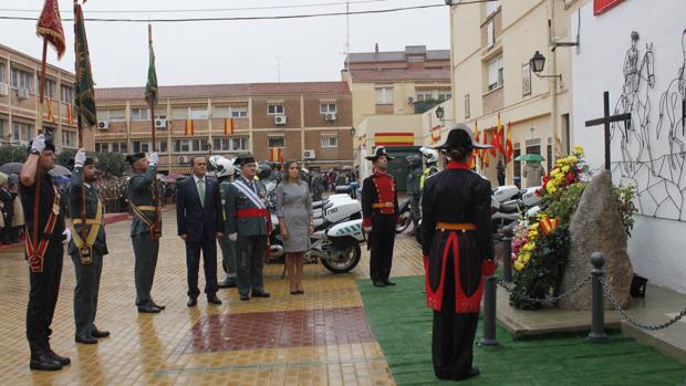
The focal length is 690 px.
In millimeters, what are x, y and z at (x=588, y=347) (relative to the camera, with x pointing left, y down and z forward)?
(-2141, 1353, 6031)

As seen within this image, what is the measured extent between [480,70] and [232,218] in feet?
58.0

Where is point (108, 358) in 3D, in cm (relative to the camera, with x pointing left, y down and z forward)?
(222, 157, 655)

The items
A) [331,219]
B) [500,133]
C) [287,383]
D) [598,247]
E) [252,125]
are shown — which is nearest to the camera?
[287,383]

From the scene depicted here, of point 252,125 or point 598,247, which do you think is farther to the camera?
point 252,125

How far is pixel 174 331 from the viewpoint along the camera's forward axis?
7652 mm

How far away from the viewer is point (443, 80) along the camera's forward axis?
188 feet

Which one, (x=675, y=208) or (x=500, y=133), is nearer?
(x=675, y=208)

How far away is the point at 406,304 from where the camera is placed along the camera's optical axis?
336 inches

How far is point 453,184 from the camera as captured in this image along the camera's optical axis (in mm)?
5383

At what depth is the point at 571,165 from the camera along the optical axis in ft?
26.8

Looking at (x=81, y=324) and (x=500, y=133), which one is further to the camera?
(x=500, y=133)

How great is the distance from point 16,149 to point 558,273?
86.1 ft

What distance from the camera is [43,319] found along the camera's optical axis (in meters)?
6.25

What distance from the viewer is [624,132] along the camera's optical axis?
8.89 metres

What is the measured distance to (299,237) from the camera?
9406 millimetres

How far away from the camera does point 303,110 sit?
2357 inches

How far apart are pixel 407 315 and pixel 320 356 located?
1.78m

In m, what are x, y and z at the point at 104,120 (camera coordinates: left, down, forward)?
(20.75, -6.35, 60.06)

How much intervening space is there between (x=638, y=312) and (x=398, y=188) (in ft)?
86.7

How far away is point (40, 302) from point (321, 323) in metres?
2.98

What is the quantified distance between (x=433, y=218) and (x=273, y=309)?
149 inches

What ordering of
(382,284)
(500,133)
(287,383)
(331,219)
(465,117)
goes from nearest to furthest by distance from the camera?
(287,383)
(382,284)
(331,219)
(500,133)
(465,117)
